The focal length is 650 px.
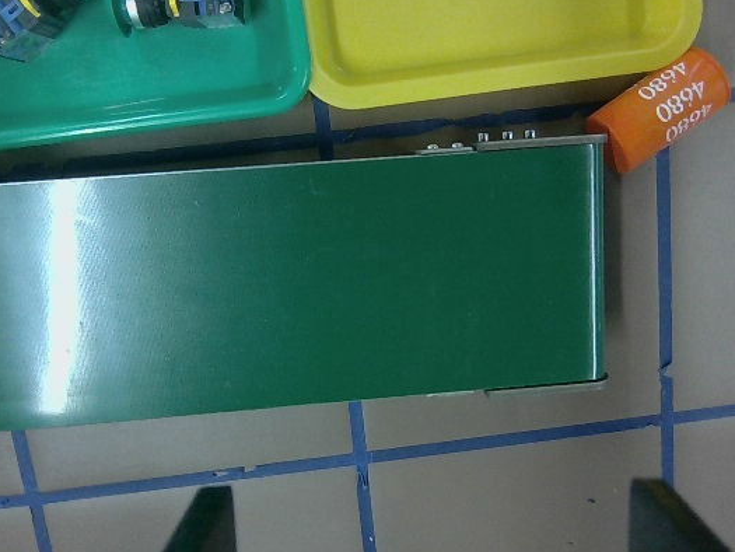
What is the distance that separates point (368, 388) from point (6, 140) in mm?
276

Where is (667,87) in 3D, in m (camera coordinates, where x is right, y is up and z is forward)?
(0.193, 0.121, 0.412)

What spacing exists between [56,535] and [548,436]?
1.248 ft

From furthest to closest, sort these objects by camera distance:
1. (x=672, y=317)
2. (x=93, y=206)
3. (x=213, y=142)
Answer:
(x=672, y=317)
(x=213, y=142)
(x=93, y=206)

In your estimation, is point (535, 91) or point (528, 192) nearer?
point (528, 192)

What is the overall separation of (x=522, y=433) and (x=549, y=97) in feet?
0.816

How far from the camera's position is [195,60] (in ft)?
1.403

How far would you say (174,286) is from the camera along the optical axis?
390 mm

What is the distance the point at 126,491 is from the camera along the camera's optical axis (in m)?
0.494

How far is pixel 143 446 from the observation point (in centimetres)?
48.6

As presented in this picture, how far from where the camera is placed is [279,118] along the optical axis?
44.0 cm

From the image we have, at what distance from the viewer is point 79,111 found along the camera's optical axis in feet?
1.411

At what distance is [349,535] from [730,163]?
0.396 m

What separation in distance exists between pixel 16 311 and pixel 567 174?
337mm

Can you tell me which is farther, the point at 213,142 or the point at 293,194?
the point at 213,142

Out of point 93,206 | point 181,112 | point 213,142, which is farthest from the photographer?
point 213,142

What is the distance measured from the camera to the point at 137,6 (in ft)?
1.281

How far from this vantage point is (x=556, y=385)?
0.411 m

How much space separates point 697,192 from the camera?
46.4 centimetres

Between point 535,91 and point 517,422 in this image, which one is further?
point 517,422

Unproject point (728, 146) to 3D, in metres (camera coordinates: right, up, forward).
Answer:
(0.258, 0.092, 0.458)

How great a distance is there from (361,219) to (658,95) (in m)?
0.208

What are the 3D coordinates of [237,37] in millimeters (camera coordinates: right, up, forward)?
(-85, 156, 425)
